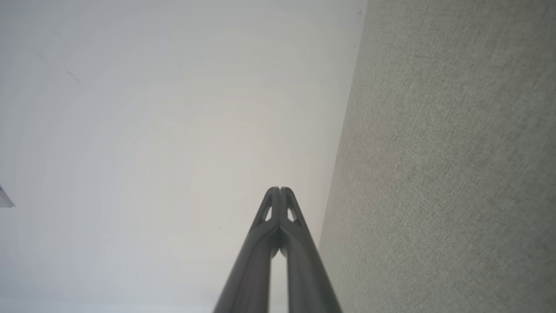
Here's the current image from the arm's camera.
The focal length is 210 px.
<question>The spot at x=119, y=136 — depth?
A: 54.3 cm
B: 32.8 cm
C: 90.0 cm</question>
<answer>A: 54.3 cm</answer>
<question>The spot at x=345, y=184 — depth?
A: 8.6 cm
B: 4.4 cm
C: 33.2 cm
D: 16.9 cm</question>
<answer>C: 33.2 cm</answer>
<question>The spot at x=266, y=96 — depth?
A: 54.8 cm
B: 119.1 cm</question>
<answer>A: 54.8 cm</answer>
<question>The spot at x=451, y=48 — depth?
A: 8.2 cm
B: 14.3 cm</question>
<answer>B: 14.3 cm</answer>
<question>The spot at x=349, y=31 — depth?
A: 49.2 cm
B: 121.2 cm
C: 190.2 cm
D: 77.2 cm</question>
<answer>A: 49.2 cm</answer>
